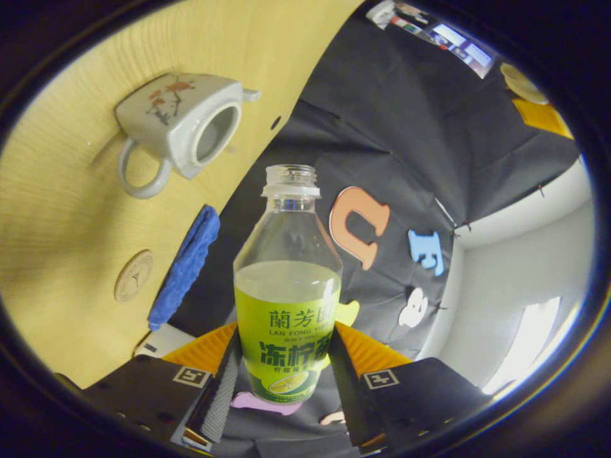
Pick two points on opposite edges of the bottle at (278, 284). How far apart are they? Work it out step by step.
Actual size: about 5.3 cm
Endpoints: (234, 284), (340, 284)
Size in the image = 340 - 234 = 106 px
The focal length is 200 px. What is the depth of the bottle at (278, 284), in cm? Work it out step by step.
Depth = focal length * actual size / size in the image = 200 * 5.3 / 106 = 10.0 cm
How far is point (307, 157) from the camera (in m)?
0.773
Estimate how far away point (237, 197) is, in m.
0.657
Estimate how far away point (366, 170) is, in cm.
87.4
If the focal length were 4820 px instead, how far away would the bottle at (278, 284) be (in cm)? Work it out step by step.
Depth = focal length * actual size / size in the image = 4820 * 5.3 / 106 = 241.0 cm
